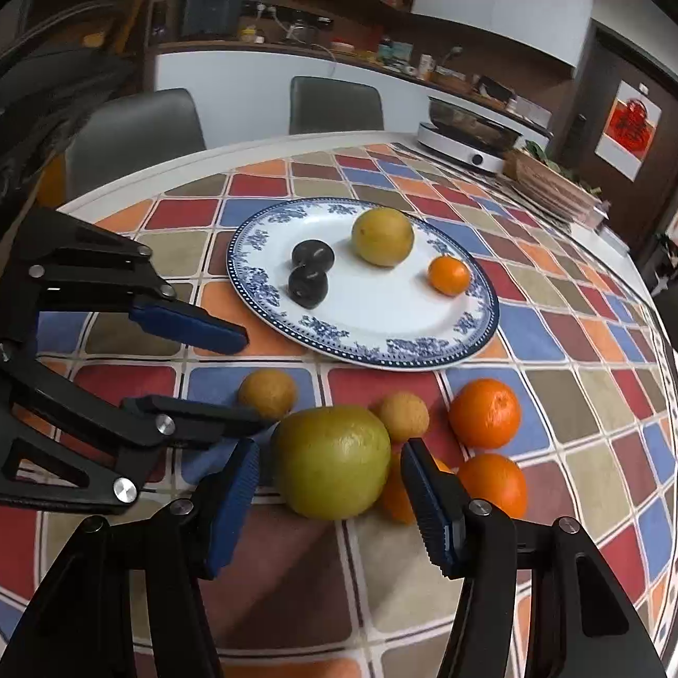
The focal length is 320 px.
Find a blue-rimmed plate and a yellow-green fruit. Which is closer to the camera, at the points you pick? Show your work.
Blue-rimmed plate: at (430, 350), depth ≈ 19.2 cm
Yellow-green fruit: at (383, 236), depth ≈ 22.8 cm
Comparison: 19.2 < 22.8
Answer: blue-rimmed plate
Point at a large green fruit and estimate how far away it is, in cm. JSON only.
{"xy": [331, 462], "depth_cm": 10.5}
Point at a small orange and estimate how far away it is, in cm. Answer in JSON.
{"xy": [450, 275], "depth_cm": 23.2}
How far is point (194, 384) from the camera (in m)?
0.164
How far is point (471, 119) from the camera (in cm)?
53.2
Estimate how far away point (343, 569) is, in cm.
11.8
